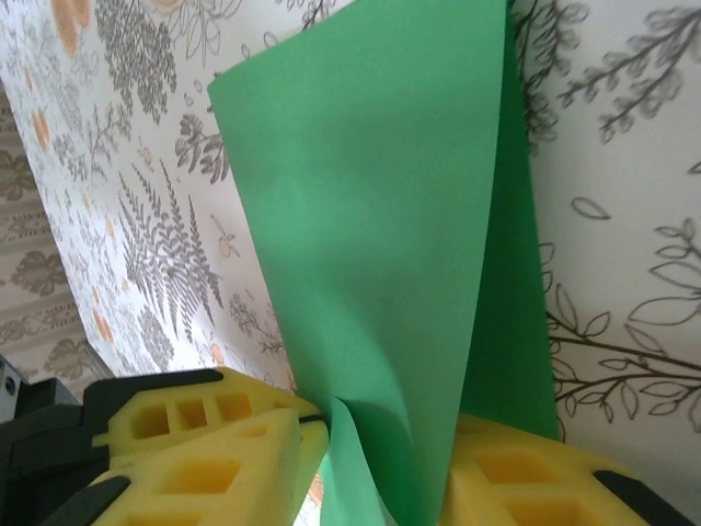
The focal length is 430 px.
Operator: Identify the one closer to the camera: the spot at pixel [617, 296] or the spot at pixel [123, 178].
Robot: the spot at pixel [617, 296]
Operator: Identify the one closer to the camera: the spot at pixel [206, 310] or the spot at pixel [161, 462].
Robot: the spot at pixel [161, 462]
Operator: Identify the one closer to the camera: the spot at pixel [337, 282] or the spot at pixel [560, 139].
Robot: the spot at pixel [560, 139]
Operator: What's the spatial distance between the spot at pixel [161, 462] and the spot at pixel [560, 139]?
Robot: 3.1 in
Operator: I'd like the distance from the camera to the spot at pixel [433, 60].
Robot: 2.9 in
